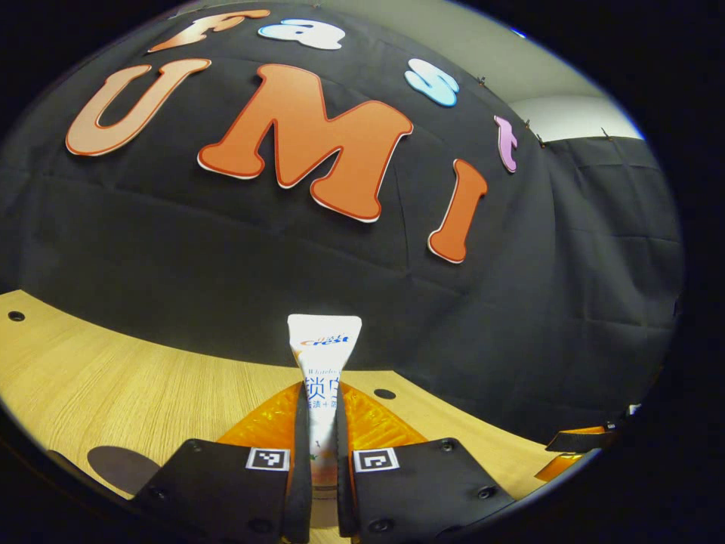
**What's the range from the camera to the spot at pixel (279,105)? Use a full sentence.**
The spot at pixel (279,105) sits 0.348 metres from the camera.

**How far is the spot at pixel (310,125) from where the picture was taken? Use a full sentence.**
The range from the camera to the spot at pixel (310,125) is 0.389 metres.

**The spot at pixel (176,201) or the spot at pixel (442,270), farther from camera? Use a full sentence.**
Given the spot at pixel (176,201) and the spot at pixel (442,270), the farther one from the lens is the spot at pixel (442,270).

